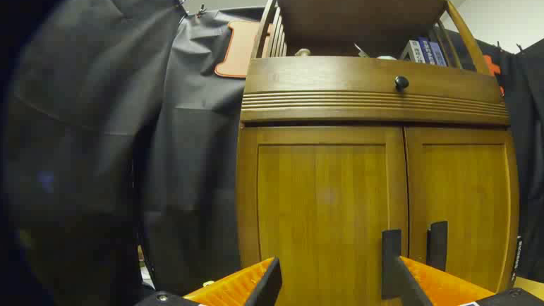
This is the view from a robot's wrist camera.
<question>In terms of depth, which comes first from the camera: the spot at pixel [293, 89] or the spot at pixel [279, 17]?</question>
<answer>The spot at pixel [293, 89]</answer>
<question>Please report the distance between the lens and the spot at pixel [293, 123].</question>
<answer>0.345 metres</answer>
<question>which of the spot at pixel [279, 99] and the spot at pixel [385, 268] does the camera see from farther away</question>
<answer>The spot at pixel [279, 99]</answer>
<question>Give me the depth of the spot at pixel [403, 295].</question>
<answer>0.093 metres</answer>
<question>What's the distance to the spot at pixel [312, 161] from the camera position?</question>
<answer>0.323 metres</answer>
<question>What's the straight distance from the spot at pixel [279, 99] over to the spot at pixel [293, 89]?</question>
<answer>0.030 metres</answer>
